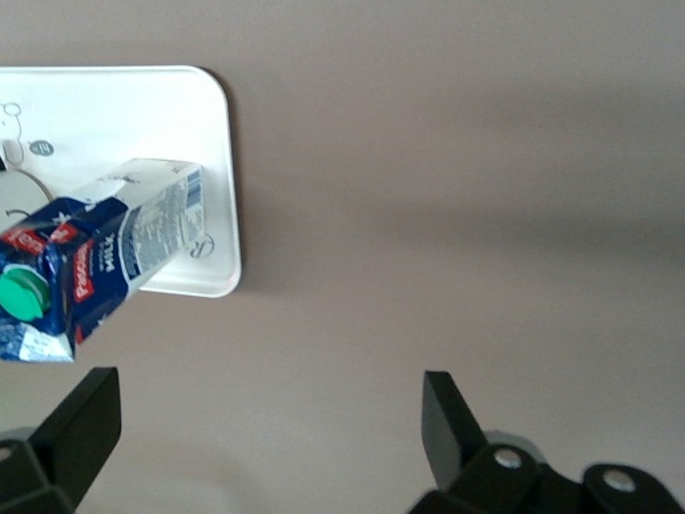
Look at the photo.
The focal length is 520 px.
the tray at (146, 101) distance from viewpoint - 45.2 cm
Image vertical correction to aim the fingers at the tray at (146, 101) - Up
jaw tips to the milk at (83, 266) forward along the approach axis - 16.2 cm
the tray at (146, 101) horizontal side vs hand - Left
the milk at (83, 266) sideways distance from gripper - Left by 13.1 cm
